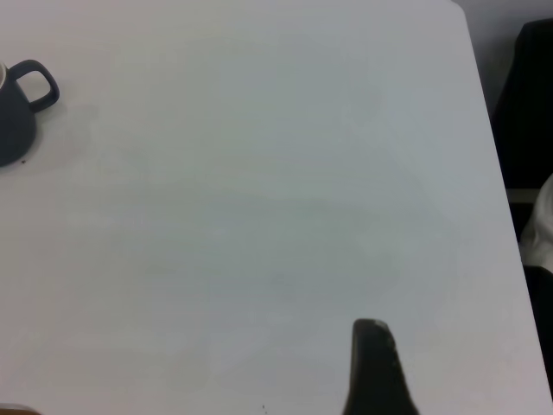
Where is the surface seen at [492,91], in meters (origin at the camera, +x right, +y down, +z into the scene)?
(0.416, -0.227, 0.998)

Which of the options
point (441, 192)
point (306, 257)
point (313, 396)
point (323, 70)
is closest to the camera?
point (313, 396)

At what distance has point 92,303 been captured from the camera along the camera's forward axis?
1.557 feet

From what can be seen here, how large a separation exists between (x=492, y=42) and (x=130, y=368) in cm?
79.9

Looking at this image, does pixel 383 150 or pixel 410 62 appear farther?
pixel 410 62

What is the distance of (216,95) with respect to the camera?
1.995 feet

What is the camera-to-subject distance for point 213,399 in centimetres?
43.8

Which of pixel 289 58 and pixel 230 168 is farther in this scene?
pixel 289 58

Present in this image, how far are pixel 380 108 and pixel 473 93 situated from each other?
11.7cm

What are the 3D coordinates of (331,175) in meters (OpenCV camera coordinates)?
(0.063, -0.038, 0.559)

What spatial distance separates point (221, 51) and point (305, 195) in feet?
0.744

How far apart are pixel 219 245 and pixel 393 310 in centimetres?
17.4

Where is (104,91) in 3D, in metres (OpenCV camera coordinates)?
(-0.190, -0.137, 0.601)

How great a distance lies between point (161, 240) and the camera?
0.510m

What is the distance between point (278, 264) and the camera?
504 millimetres

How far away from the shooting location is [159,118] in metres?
0.587

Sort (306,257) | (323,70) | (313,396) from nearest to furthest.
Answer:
(313,396) → (306,257) → (323,70)

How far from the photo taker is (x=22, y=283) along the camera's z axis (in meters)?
0.481

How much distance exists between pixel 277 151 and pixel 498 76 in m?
0.598

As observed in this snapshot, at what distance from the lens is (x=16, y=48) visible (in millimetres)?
627

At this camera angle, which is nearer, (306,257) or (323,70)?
(306,257)

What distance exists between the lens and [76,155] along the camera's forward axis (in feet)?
1.822

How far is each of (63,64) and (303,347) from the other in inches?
16.81
